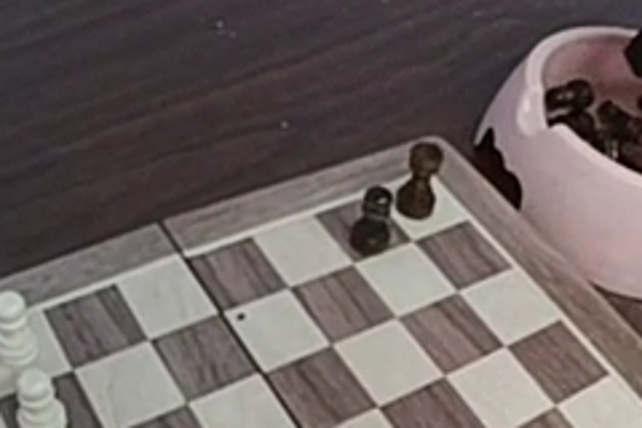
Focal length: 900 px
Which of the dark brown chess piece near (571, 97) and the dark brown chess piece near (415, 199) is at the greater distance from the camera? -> dark brown chess piece near (571, 97)
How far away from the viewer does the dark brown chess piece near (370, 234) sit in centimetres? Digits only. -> 35.4
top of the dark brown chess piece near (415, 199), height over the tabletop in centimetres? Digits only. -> 5.5
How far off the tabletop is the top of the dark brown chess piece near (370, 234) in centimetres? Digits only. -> 4.4
